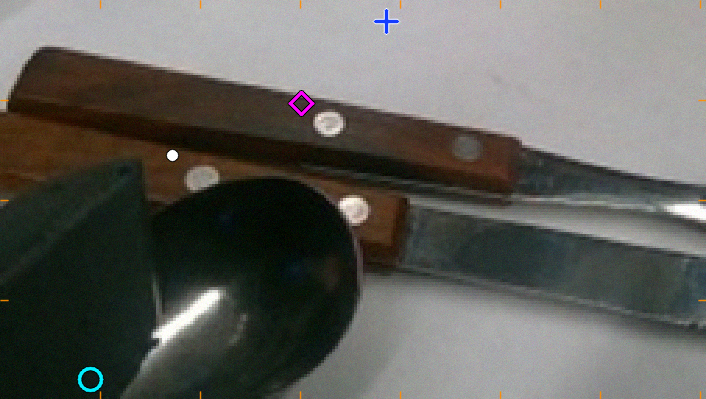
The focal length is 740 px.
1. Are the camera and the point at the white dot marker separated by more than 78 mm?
Yes
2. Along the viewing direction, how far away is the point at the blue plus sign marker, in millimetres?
About 170 mm
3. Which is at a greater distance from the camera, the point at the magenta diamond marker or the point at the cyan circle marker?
The point at the magenta diamond marker
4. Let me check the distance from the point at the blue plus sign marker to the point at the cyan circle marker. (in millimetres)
About 114 mm
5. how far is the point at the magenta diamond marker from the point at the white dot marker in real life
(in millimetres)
About 26 mm
